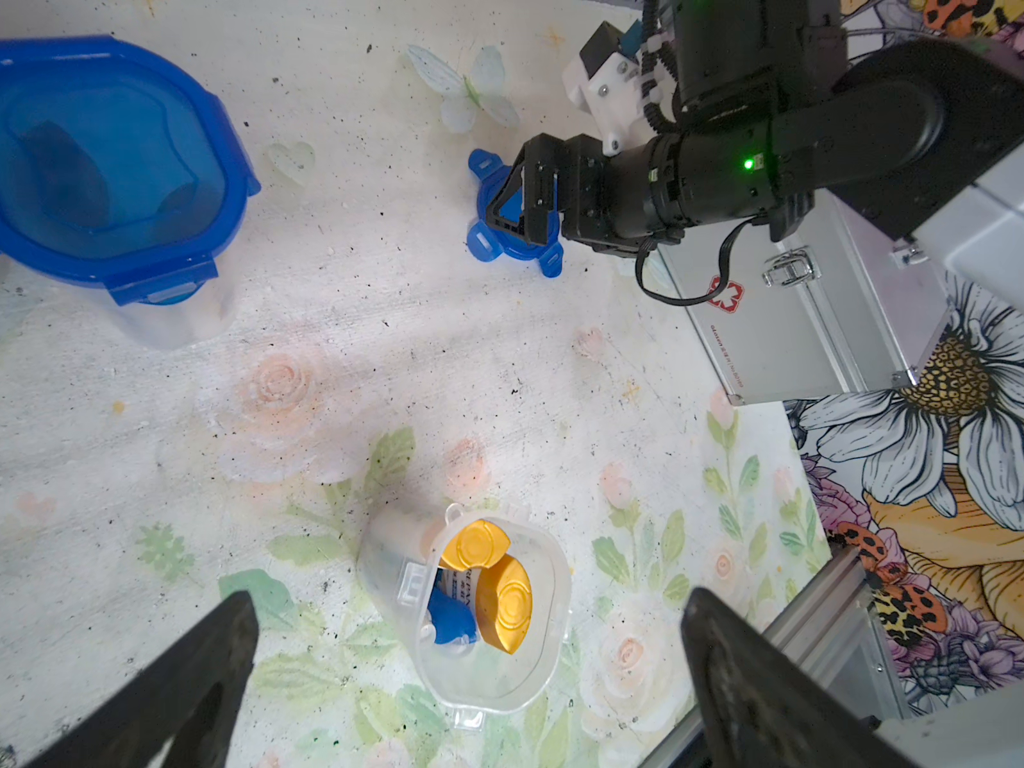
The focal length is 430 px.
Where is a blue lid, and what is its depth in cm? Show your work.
Pixel: (88, 153)
Endpoints: (47, 274), (133, 45)
Size in the image = sqrt((133 - 47)^2 + (274 - 45)^2) = 245 px
True size ≈ 8.5 cm
Distance = focal length * true size / size in the image = 430 * 8.5 / 245 = 14.9 cm
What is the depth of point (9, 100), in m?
0.140
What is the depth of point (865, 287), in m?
0.365
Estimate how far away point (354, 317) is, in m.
0.326
